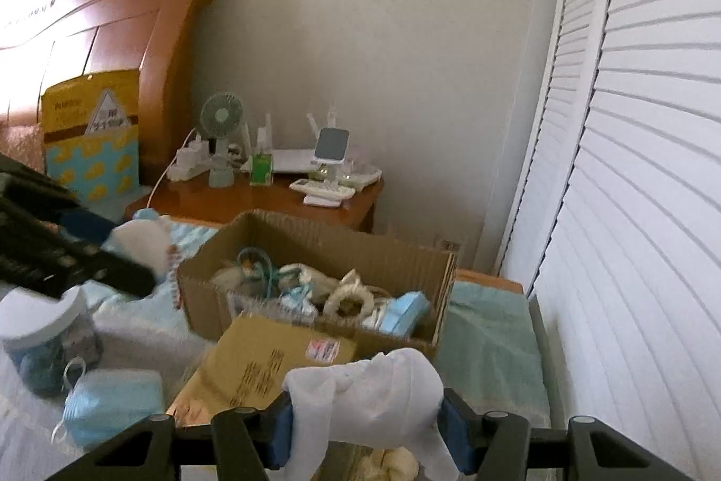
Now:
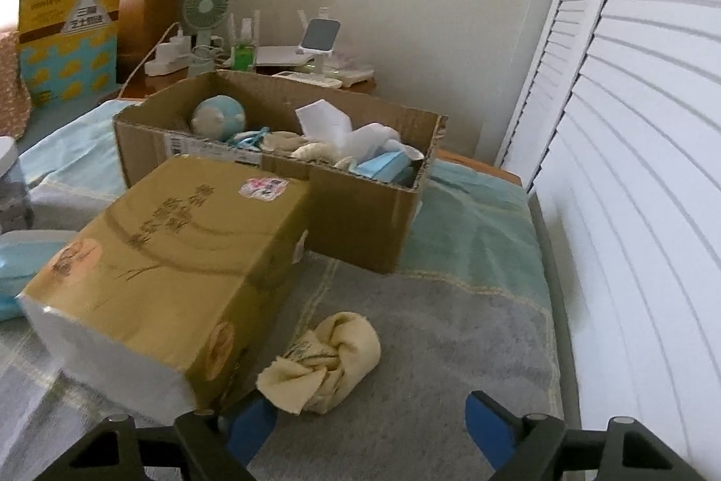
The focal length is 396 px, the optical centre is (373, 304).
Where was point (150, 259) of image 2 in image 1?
hidden
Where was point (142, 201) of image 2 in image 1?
[230, 366]
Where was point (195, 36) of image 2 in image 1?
[213, 142]
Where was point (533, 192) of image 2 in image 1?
[534, 295]
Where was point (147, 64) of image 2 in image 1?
[169, 170]
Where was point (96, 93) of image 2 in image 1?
[121, 196]
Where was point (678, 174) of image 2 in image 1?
[642, 304]
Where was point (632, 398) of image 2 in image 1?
out of view
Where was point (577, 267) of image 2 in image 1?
[569, 371]
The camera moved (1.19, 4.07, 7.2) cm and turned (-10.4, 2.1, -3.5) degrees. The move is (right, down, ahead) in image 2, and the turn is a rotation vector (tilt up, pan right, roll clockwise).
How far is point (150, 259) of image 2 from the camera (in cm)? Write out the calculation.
In image 1: hidden, so can't triangulate
Estimated depth ≈ 14.2 cm
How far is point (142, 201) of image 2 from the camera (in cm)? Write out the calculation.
In image 1: (230, 366)
Lens distortion: too large to triangulate
Estimated depth ≈ 16.7 cm
